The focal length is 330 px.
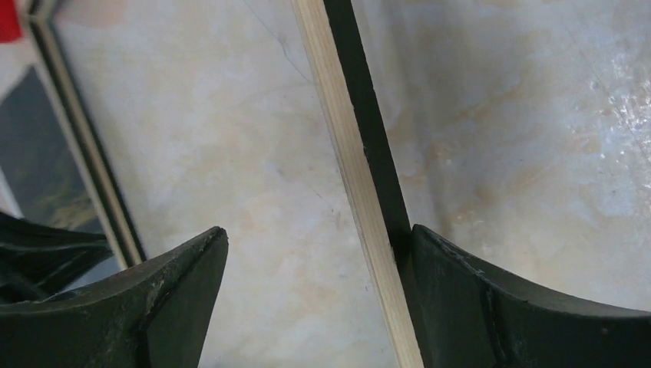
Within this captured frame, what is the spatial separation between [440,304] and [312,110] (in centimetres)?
13.2

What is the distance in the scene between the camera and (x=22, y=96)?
38.9 cm

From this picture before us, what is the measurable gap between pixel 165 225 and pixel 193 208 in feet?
0.173

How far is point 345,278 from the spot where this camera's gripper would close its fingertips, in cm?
8.8

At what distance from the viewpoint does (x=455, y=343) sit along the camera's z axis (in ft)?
0.321

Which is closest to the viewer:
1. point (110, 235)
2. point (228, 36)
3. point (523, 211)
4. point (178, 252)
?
point (178, 252)

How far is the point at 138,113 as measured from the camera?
28.9cm

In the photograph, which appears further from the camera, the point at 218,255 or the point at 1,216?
the point at 1,216

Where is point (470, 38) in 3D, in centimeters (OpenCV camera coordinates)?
(6.5, -6.6, 14.8)

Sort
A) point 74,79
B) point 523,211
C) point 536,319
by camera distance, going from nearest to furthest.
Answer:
point 536,319, point 523,211, point 74,79

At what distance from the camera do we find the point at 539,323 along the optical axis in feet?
0.199

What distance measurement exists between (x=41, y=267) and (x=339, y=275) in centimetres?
29.1

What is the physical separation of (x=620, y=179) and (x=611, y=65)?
0.046 m

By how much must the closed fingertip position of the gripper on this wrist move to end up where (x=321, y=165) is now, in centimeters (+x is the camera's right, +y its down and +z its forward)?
(0.1, -3.3, 5.9)

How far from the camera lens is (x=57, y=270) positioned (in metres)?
0.323

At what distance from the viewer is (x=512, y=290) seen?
0.079 m

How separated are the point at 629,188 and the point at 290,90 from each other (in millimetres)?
172

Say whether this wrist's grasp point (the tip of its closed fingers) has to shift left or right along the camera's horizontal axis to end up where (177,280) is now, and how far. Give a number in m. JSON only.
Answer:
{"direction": "left", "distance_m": 0.040}

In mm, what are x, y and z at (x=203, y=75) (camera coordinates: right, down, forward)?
(-87, -79, 237)

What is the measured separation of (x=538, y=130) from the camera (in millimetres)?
145

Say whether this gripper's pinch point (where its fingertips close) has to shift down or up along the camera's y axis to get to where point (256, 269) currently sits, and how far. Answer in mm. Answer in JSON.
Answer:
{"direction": "down", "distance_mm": 47}

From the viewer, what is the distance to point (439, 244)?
118 millimetres

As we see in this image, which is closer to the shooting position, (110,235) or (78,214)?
(110,235)

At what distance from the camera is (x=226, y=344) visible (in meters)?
0.324

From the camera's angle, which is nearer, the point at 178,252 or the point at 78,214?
the point at 178,252

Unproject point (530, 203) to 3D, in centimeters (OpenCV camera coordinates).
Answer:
(9.6, 0.8, 15.4)
